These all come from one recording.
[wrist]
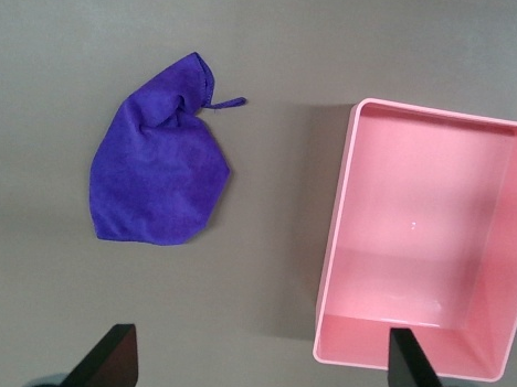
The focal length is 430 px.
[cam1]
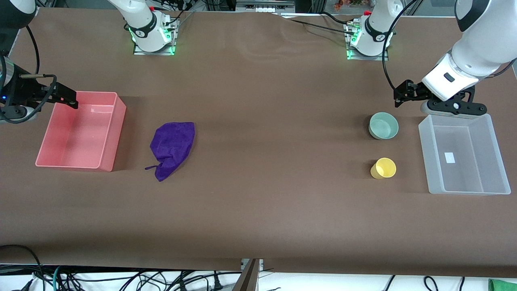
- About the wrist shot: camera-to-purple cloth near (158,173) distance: 56.5cm.
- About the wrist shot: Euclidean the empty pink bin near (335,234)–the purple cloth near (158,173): 24.1cm.
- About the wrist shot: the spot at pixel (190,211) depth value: 57.2cm.
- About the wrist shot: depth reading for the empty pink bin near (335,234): 48.6cm.
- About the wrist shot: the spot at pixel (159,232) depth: 59.4cm.
